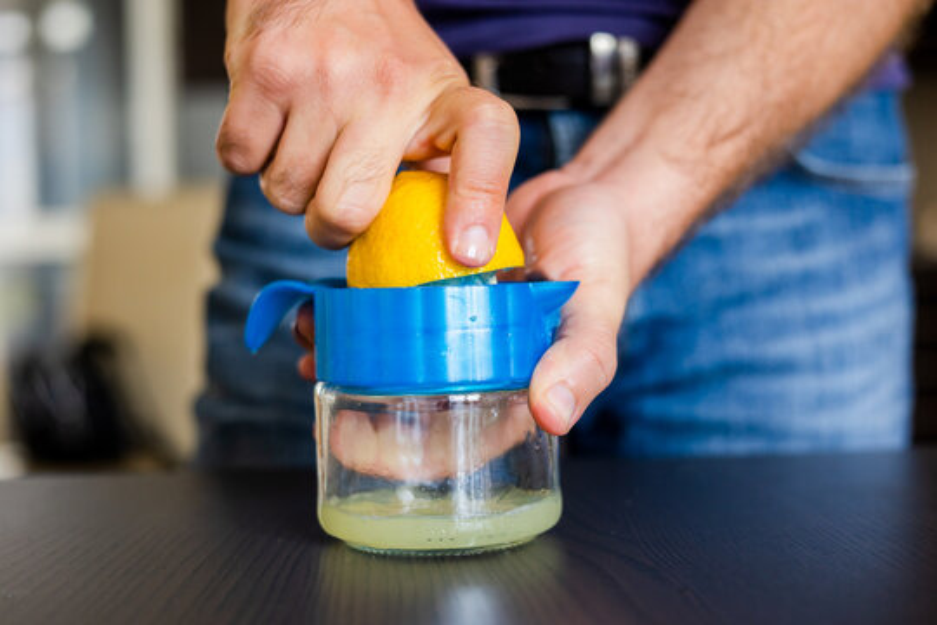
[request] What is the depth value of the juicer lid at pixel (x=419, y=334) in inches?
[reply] 21.9
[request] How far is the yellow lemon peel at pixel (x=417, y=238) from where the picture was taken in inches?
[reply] 22.6
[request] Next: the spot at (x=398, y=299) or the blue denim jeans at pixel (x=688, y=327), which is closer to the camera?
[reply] spot at (x=398, y=299)
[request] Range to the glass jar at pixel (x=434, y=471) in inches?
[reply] 23.3
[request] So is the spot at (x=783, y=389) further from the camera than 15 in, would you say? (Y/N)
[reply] Y.
